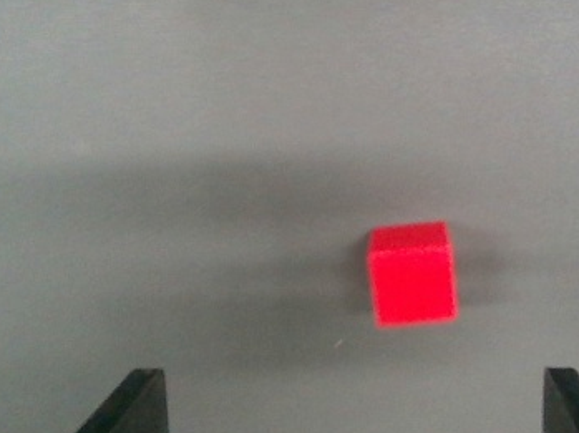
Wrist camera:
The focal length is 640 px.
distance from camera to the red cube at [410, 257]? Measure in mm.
270 millimeters or so.
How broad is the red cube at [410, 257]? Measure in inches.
roughly 1.4 inches
